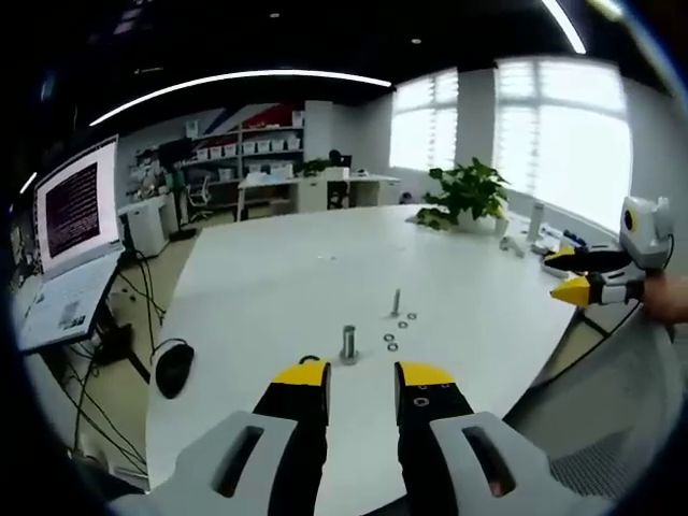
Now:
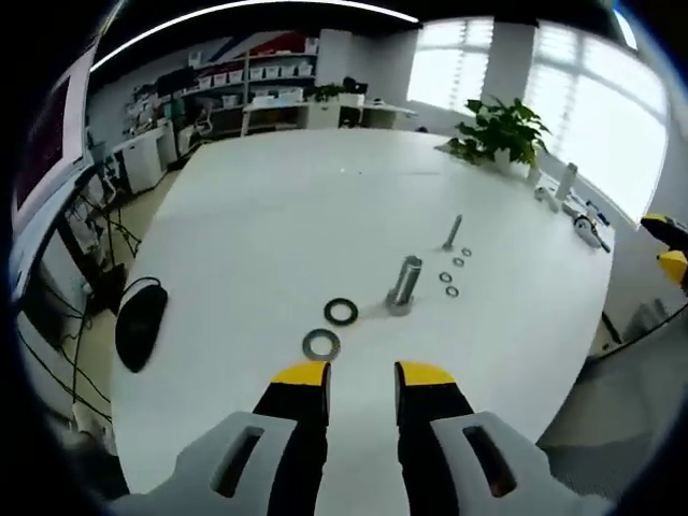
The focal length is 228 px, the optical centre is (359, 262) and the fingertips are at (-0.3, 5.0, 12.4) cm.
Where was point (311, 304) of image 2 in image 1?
[294, 357]
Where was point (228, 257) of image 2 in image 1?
[238, 327]
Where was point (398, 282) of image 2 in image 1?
[344, 343]
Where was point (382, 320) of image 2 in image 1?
[338, 368]
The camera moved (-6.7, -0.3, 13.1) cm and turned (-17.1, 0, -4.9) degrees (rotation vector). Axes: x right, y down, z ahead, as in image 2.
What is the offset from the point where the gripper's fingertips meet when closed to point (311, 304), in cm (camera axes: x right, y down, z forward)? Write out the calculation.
Match in image 1: (294, 357)
Lens distortion: too large to triangulate
Depth ≈ 23.8 cm
Right of the camera ≈ -5.2 cm
Down from the camera ≈ 4.6 cm
Offset = (right, down, depth) - fingertips = (-5.2, 4.6, 23.8) - (-0.3, 5.0, 12.4) = (-4.9, -0.4, 11.4) cm
Between the fingers? no
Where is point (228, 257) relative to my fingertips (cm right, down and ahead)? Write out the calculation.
Match in image 1: (238, 327)
Lens distortion: too large to triangulate
Depth ≈ 27.3 cm
Right of the camera ≈ -17.8 cm
Down from the camera ≈ -0.6 cm
Offset = (right, down, depth) - fingertips = (-17.8, -0.6, 27.3) - (-0.3, 5.0, 12.4) = (-17.5, -5.6, 14.9) cm
Between the fingers? no
